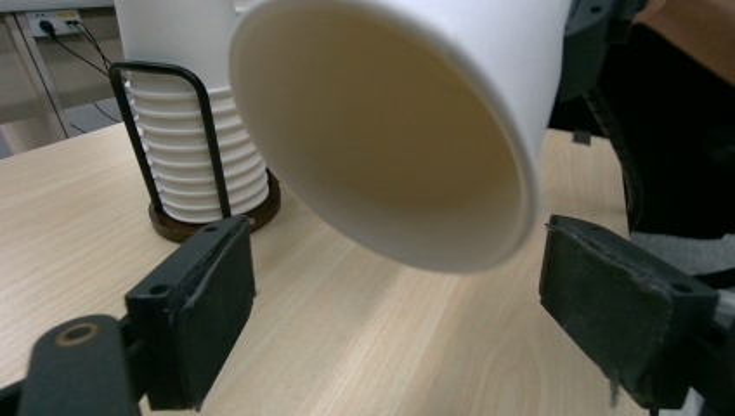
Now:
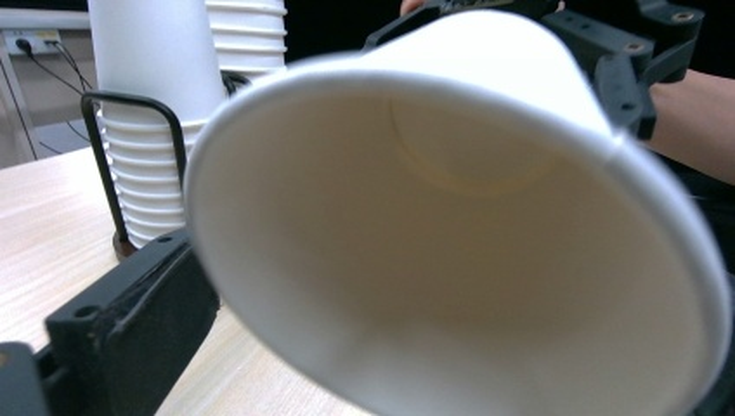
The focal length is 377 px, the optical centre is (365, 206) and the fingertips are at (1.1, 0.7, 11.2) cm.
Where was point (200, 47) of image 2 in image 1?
[218, 14]
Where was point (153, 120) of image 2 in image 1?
[179, 88]
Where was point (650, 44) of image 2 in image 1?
out of view
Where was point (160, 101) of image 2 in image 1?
[185, 68]
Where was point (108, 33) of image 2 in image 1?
[129, 3]
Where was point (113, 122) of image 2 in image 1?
[141, 92]
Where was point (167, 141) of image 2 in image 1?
[194, 109]
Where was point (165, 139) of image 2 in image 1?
[192, 107]
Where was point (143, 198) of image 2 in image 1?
[174, 167]
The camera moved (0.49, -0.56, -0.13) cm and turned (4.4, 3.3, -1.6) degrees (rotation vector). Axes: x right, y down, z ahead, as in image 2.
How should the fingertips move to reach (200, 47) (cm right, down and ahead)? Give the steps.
Match in image 1: (218, 14)
Lens distortion: small
Without the rotation = (218, 14) rotated by (-4.4, -3.3, 1.6) degrees = (203, 41)
Disparity in y = 41 − 47 = -6 px, too small to triangulate
Depth ≈ 23.4 cm
Right of the camera ≈ -10.4 cm
Down from the camera ≈ -10.0 cm
Offset = (right, down, depth) − fingertips = (-10.4, -10.0, 23.4) − (1.1, 0.7, 11.2) = (-11.5, -10.7, 12.2) cm
Between the fingers? no
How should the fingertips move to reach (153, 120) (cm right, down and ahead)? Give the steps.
Match in image 1: (179, 88)
Lens distortion: small
Without the rotation = (179, 88) rotated by (-4.4, -3.3, 1.6) degrees = (159, 111)
Disparity in y = 111 − 120 = -9 px, too small to triangulate
Depth ≈ 22.7 cm
Right of the camera = (x − centre x) × depth / focal length = (153 − 365) × 22.7 / 377 = -12.8 cm
Down from the camera = (y − centre y) × depth / focal length = (120 − 206) × 22.7 / 377 = -5.2 cm
Offset = (right, down, depth) − fingertips = (-12.8, -5.2, 22.7) − (1.1, 0.7, 11.2) = (-13.9, -5.9, 11.5) cm
Between the fingers? no
